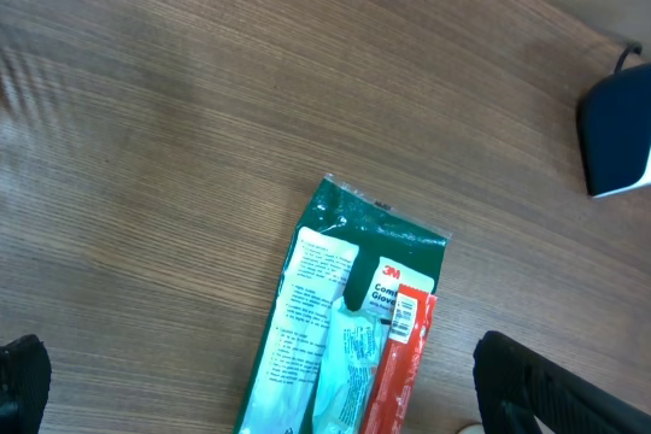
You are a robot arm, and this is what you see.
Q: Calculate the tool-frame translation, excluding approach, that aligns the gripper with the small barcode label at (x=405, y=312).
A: right by 0.096 meters, down by 0.111 meters
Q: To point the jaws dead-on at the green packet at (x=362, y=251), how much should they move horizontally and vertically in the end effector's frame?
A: right by 0.073 meters, down by 0.089 meters
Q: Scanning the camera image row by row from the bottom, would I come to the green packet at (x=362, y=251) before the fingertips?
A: no
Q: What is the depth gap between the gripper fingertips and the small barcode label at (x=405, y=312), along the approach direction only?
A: 0.150 meters
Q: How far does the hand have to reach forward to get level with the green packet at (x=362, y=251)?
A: 0.199 meters
